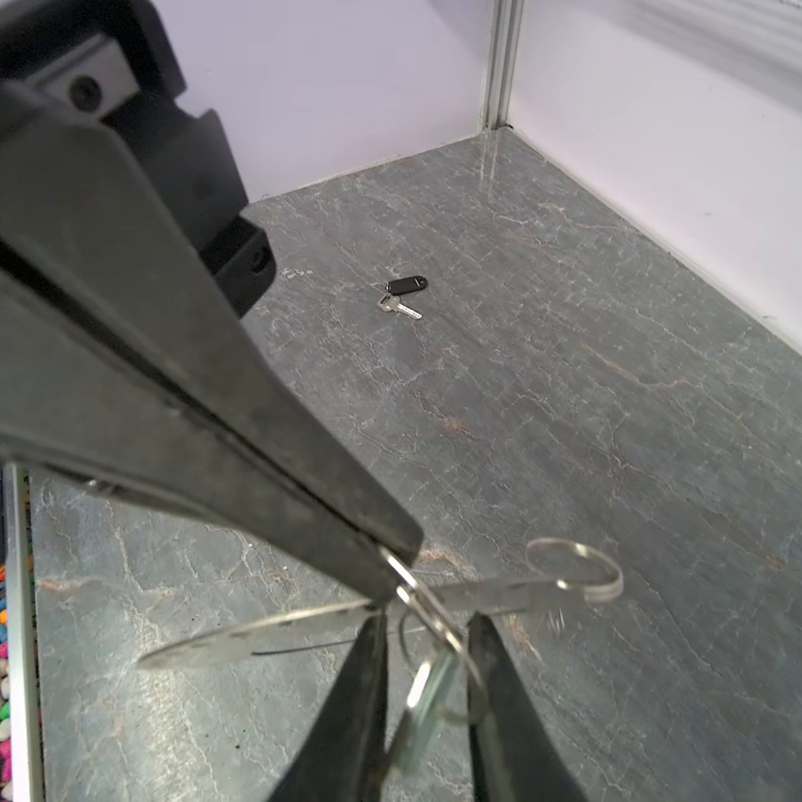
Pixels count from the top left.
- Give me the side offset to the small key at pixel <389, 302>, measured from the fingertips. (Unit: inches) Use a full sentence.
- Centering the tool tip on the small key at pixel <389, 302> calls for a sideways translation of 1.4 in left.
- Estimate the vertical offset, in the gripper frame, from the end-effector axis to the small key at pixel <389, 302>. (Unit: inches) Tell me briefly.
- Move 2.4 in down.
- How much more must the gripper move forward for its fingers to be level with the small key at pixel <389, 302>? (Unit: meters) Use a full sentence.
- In the gripper's forward direction, the gap from the tips to the small key at pixel <389, 302> measures 0.430 m.
